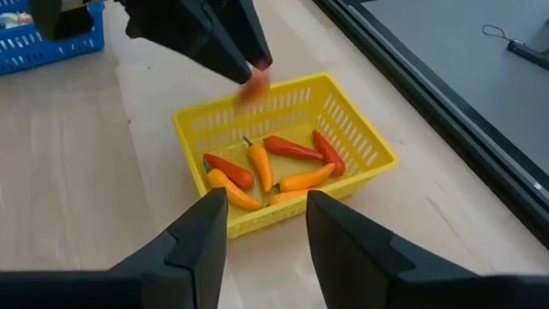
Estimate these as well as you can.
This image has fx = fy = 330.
Query: Along the gripper's pointing direction, would the yellow basket @ x=306, y=106 lie beyond a 0.43 meters advance?
Result: No.
Query: The gripper must shift which way to line up with the yellow basket @ x=306, y=106, left or right?
Result: Right.
